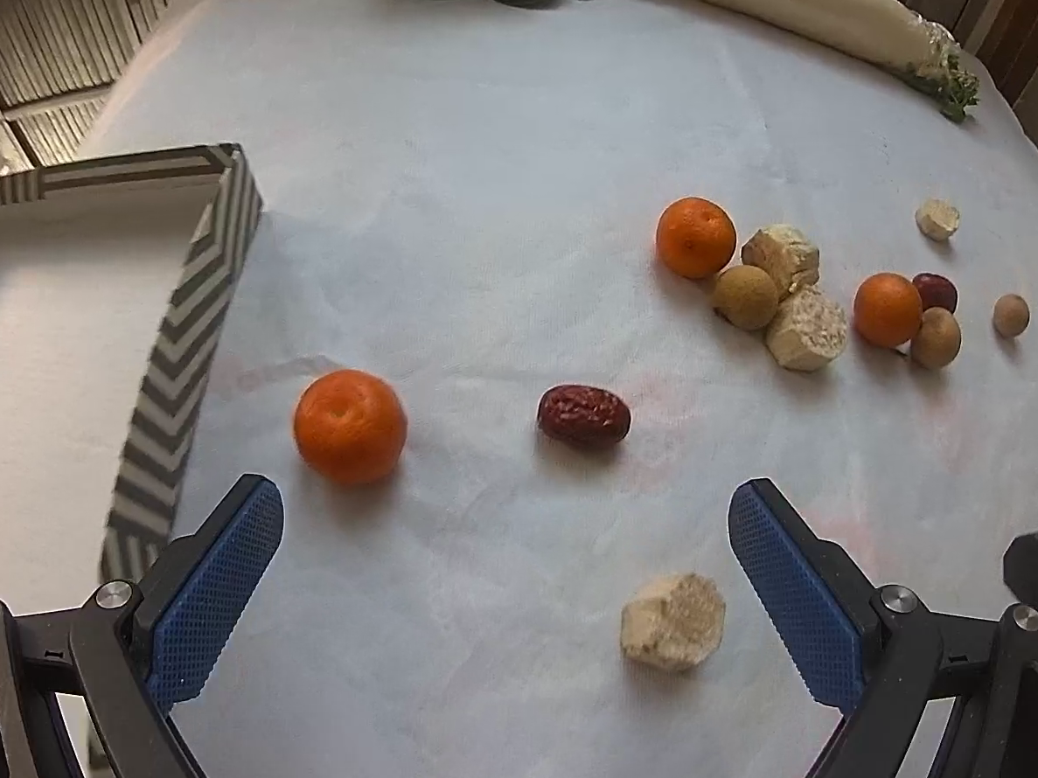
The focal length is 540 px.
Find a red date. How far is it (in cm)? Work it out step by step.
Location: (584, 415)
Edges: (538, 406), (630, 429)
Apparent span = √((630 − 538)² + (429 − 406)²) = 95 px
True span ≈ 3.0 cm
Depth = focal length × true span / apparent span = 540 × 3.0 / 95 = 17.1 cm
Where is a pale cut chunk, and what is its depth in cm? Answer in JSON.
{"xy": [673, 619], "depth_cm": 12.6}
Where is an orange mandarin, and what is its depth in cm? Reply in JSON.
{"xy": [349, 427], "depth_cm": 14.0}
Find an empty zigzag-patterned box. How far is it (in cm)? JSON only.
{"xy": [181, 327], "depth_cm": 14.9}
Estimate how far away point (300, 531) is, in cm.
14.9
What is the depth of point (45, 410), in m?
0.156
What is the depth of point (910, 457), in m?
0.171
